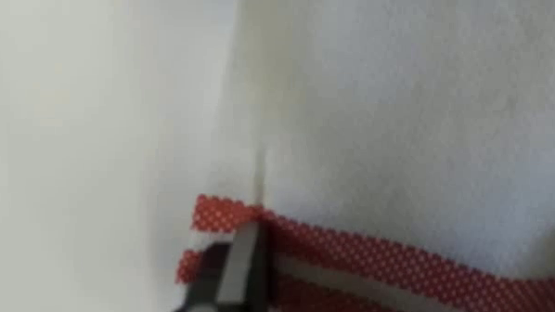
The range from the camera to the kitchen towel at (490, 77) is 0.144 metres.
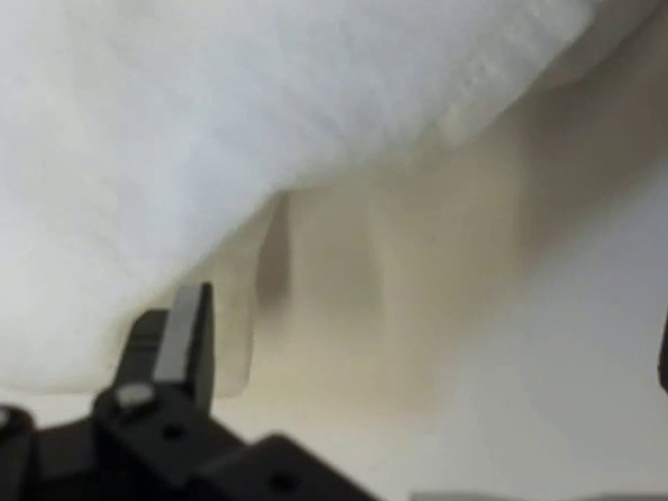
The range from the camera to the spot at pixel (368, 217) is 0.251 metres.
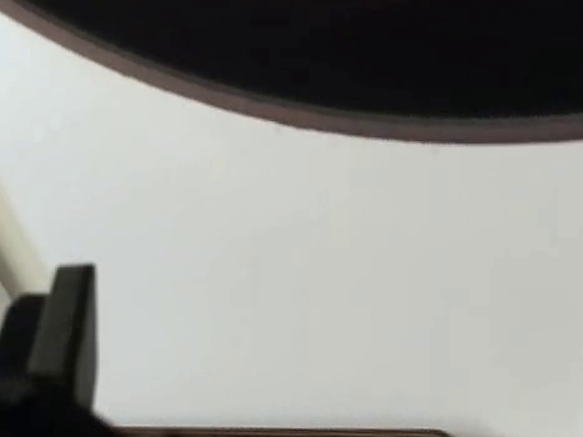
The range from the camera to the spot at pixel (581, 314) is 0.339 metres.
